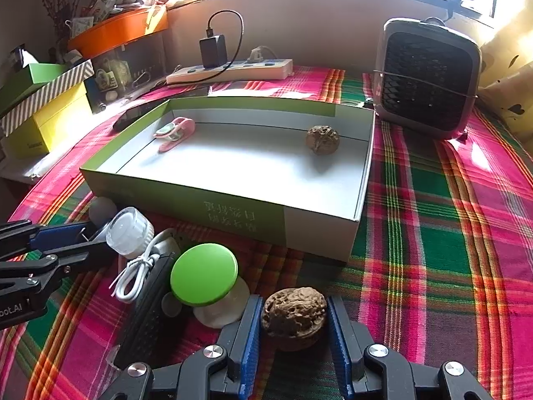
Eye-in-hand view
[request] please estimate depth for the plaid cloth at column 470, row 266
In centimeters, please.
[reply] approximately 14.0 cm
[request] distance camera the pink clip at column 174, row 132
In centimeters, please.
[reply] approximately 22.9 cm
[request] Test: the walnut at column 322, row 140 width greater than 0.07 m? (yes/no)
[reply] no
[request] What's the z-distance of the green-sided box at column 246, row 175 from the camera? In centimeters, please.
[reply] approximately 19.8 cm
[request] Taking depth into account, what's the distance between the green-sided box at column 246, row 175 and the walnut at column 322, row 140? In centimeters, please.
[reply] approximately 6.8 cm
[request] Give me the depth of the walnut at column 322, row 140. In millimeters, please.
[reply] approximately 196 mm
